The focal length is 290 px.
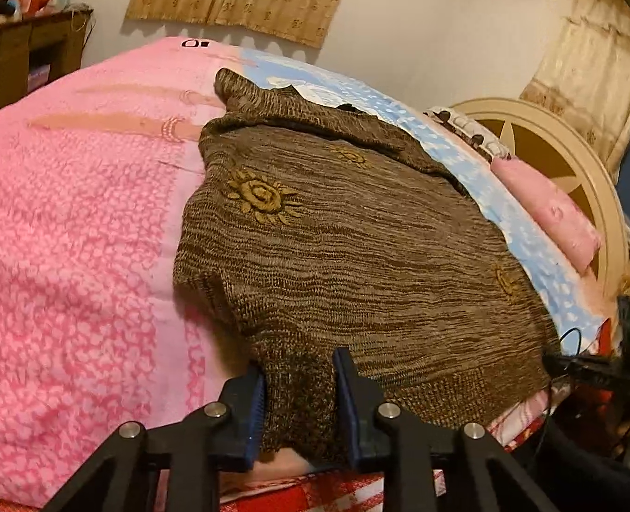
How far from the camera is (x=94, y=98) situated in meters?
0.208

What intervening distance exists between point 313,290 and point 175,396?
0.087 meters

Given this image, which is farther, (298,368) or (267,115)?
(267,115)

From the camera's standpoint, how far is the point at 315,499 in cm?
8.2

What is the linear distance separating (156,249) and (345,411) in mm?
113

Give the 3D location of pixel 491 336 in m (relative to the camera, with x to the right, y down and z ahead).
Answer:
(0.144, 0.062, 0.194)

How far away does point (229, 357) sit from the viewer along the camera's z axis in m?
0.109

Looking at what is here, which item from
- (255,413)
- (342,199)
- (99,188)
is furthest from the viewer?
(342,199)

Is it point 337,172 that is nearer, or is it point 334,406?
point 334,406

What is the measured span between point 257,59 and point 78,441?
1.009 metres

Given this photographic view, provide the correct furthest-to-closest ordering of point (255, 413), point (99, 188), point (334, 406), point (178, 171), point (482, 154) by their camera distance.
point (482, 154)
point (178, 171)
point (99, 188)
point (334, 406)
point (255, 413)

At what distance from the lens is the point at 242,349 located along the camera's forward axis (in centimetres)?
11.1

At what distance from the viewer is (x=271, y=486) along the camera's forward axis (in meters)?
0.080

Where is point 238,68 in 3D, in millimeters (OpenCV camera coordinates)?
(-160, -416, 515)

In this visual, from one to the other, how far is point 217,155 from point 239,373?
0.511 feet

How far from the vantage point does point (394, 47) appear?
1.894 metres

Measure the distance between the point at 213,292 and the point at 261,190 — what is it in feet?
0.312

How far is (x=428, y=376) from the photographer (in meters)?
0.142

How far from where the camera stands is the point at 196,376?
9.7 cm

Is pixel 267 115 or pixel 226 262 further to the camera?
pixel 267 115

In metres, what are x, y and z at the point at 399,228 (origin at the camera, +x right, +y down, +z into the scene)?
(0.072, -0.024, 0.236)

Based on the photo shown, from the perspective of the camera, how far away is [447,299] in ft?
0.660

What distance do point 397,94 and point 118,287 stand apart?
9.024 feet
